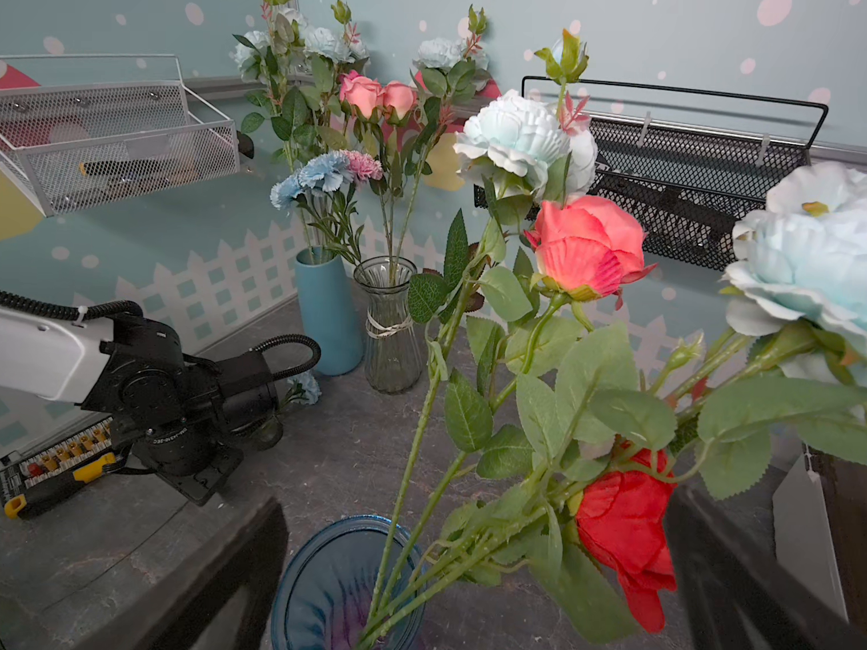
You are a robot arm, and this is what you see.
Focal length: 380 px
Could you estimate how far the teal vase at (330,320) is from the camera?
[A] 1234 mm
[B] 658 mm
B
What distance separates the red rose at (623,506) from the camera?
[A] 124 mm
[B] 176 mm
B
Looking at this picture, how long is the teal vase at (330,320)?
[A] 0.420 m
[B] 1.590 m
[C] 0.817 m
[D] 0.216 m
D
